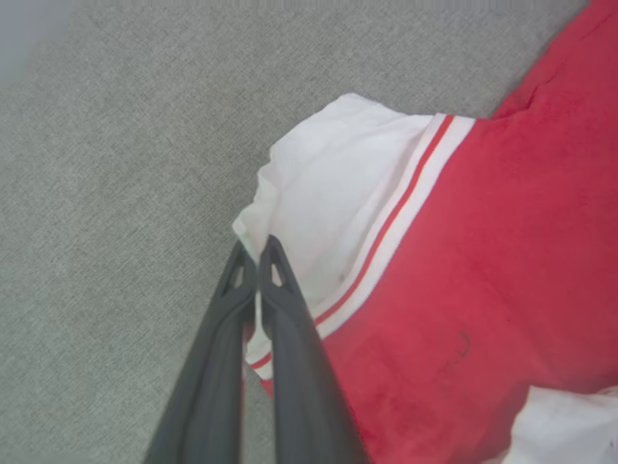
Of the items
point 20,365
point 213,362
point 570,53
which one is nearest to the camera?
point 213,362

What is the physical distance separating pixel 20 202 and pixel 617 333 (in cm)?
35.0

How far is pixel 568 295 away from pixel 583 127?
95 millimetres

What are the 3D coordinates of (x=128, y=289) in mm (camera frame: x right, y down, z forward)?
(-101, 32, 167)

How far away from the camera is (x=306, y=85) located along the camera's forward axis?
17.8 centimetres

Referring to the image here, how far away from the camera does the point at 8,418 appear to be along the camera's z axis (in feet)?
0.53

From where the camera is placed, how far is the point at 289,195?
0.17 metres

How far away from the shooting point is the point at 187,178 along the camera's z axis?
0.563 ft

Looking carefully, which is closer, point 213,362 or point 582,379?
point 213,362

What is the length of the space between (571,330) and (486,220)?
0.07m

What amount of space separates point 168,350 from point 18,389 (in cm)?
9.5

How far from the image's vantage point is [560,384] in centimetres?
17.7

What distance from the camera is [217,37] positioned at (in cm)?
17.9

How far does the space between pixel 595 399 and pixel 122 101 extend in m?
0.31

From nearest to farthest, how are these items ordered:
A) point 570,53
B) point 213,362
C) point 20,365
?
1. point 213,362
2. point 20,365
3. point 570,53

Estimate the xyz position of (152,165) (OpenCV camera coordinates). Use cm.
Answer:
(-8.9, -3.8, 17.2)

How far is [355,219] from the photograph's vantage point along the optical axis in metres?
0.17

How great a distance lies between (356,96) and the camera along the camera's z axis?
17.8 cm

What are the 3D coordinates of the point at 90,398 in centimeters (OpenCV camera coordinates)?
(-12.2, 9.4, 16.3)

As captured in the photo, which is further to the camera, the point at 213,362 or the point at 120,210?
the point at 120,210

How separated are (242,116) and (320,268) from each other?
0.10m

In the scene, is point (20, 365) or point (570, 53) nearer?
point (20, 365)

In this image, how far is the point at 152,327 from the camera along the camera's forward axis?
167 mm
